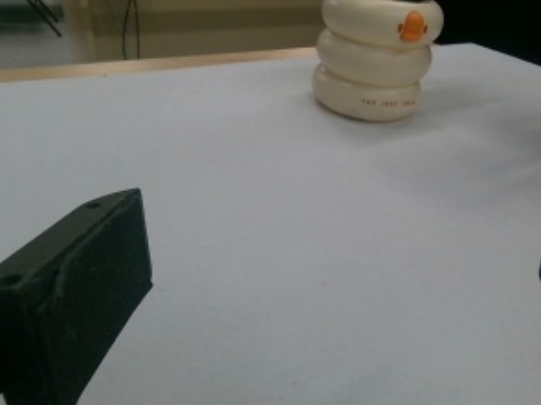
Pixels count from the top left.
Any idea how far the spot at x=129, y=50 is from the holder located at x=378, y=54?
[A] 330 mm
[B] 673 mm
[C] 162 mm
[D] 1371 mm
D
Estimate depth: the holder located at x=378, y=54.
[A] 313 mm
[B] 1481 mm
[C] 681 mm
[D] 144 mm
A
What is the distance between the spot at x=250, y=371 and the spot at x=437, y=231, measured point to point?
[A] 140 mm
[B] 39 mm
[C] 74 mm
A
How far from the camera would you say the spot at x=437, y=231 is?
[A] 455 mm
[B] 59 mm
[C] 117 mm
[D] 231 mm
D
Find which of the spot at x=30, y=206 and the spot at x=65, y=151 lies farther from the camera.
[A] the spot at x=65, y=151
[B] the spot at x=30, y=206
A
